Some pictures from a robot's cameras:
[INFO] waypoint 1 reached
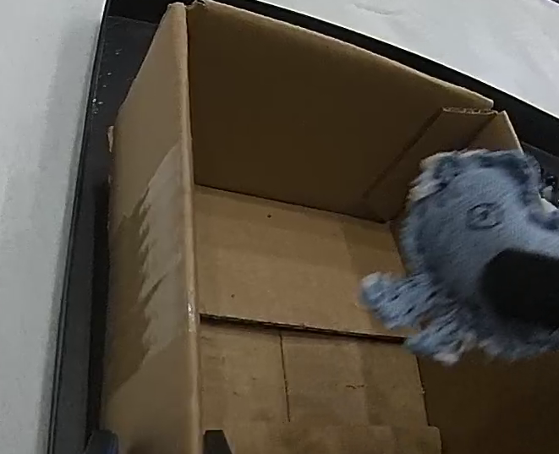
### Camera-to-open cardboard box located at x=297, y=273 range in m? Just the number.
0.271

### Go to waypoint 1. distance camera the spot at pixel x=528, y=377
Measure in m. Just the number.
0.221

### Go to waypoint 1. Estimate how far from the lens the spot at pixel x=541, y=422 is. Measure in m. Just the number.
0.210

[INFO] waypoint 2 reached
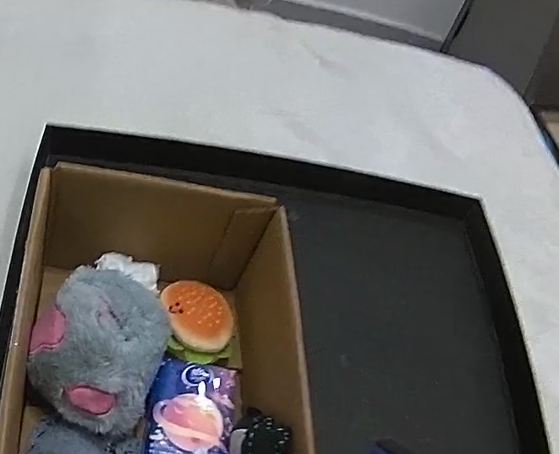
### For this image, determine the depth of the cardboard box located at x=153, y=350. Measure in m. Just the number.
0.343

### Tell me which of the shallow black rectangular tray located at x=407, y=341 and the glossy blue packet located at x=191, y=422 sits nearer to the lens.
glossy blue packet

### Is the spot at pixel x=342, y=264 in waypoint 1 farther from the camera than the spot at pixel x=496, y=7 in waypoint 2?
No.

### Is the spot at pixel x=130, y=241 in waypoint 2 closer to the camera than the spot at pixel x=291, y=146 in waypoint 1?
No.

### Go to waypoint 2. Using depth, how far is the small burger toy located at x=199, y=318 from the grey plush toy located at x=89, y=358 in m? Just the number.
0.095

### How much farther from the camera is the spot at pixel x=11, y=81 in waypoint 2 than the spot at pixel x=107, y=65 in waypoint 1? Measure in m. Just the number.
0.251

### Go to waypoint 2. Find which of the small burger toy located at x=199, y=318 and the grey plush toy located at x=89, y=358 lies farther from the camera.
small burger toy

